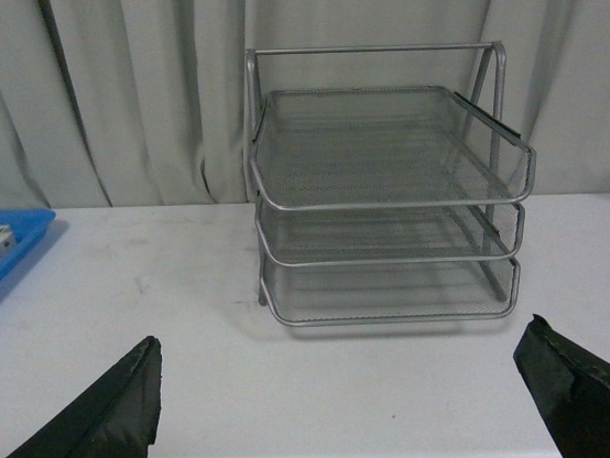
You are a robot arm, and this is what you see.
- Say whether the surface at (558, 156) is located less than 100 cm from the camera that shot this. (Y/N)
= Y
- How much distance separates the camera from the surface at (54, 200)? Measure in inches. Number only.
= 27.8
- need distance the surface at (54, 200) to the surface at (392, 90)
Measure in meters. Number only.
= 0.570
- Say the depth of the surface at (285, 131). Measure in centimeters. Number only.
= 70.6
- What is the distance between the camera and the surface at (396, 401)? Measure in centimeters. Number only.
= 39.9
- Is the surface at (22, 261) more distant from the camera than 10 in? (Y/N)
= Y
